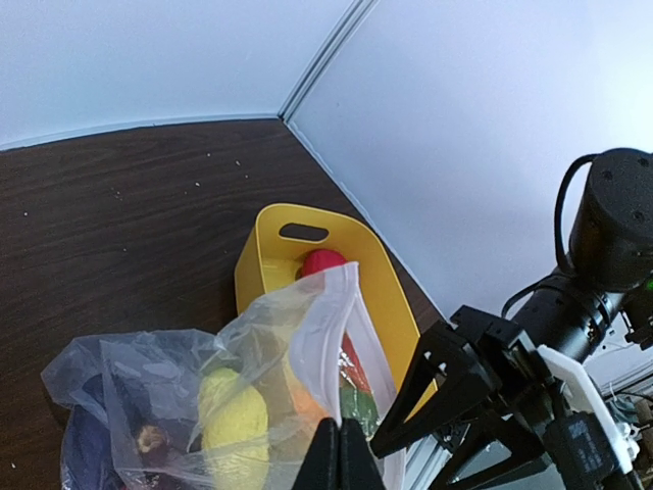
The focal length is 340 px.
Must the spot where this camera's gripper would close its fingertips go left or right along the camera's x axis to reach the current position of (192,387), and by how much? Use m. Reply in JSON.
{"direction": "left", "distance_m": 0.134}

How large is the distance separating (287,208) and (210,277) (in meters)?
0.142

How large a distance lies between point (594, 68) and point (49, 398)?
0.926m

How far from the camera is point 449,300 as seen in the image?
0.746 m

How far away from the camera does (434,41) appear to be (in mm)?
597

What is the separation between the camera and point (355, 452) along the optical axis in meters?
0.072

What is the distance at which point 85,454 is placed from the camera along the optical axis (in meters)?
0.216

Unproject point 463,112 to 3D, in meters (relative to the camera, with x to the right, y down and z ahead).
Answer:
(0.257, -0.285, 0.613)

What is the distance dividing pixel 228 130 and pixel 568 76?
0.683 meters

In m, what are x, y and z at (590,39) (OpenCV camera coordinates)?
(0.469, -0.397, 0.423)

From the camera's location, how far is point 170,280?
1.349ft

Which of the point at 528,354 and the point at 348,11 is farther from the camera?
the point at 348,11

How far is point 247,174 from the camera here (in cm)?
61.6

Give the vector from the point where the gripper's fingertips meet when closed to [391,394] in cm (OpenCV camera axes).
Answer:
(3.3, 3.0, 10.0)

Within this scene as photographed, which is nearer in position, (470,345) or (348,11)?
(470,345)

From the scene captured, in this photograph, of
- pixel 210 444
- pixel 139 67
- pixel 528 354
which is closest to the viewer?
pixel 528 354

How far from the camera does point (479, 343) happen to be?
0.163 metres

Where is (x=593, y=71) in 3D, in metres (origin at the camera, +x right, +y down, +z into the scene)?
(0.473, -0.335, 0.443)

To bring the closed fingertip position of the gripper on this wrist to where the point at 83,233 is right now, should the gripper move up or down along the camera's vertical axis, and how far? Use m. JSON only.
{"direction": "up", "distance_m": 0.082}

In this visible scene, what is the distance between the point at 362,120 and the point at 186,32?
0.430 metres

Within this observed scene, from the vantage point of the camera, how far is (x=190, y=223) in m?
0.479

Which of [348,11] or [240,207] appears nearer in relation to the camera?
[240,207]

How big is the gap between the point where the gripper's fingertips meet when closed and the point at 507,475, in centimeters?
14.8

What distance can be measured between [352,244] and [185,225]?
25.6 centimetres

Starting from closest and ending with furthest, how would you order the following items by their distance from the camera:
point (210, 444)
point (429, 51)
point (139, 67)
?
point (210, 444)
point (139, 67)
point (429, 51)

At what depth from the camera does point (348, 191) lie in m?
0.817

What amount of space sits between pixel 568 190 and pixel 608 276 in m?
0.492
